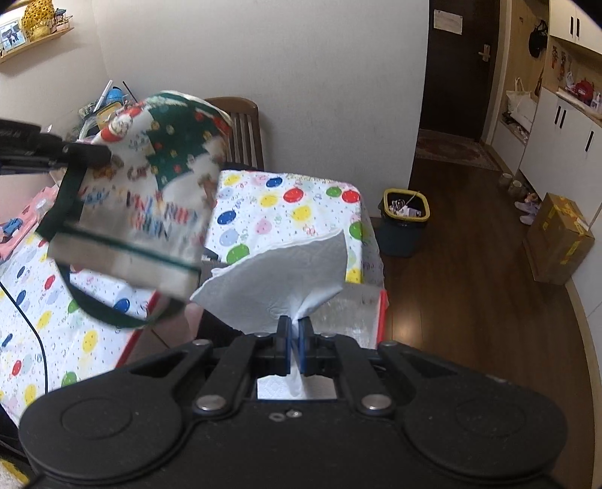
What's the additional depth of pixel (x=297, y=87) compared with pixel (x=100, y=290)?
=> 62.4 cm
Give the depth of pixel (x=504, y=161) relative to the camera.
=> 202.2 cm
What's the z-distance of pixel (x=444, y=269) from the camera?
=> 136.5 cm
